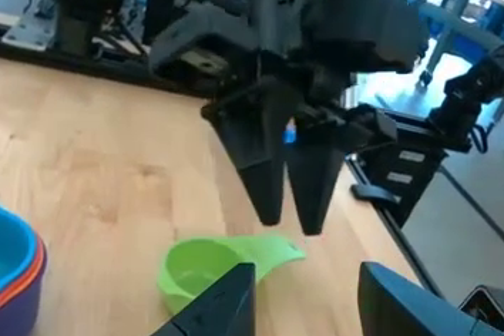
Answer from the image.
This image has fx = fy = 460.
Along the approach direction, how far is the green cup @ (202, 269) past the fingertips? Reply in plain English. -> Estimated 214 millimeters.
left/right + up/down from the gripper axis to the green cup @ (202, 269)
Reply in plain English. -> Go 56 millimeters left and 106 millimeters down.
